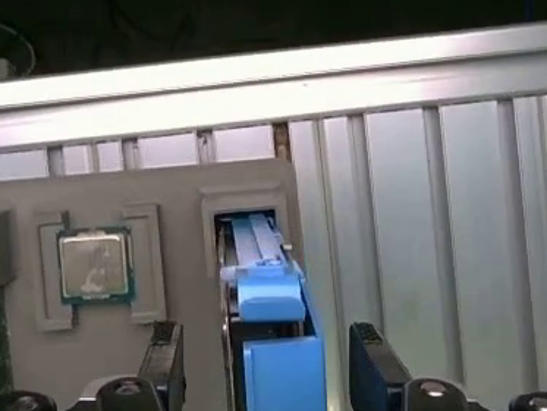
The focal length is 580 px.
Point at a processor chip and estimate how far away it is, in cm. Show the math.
Pixel: (94, 253)
Opposite edges: (93, 229), (96, 300)
Apparent size = sqrt((96 - 93)**2 + (300 - 229)**2) = 71 px
Physical size ~ 3.5 cm
Distance = focal length * physical size / apparent size = 580 * 3.5 / 71 = 28.6 cm
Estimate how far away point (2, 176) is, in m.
0.306
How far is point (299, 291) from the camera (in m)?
0.153
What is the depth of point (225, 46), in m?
1.147
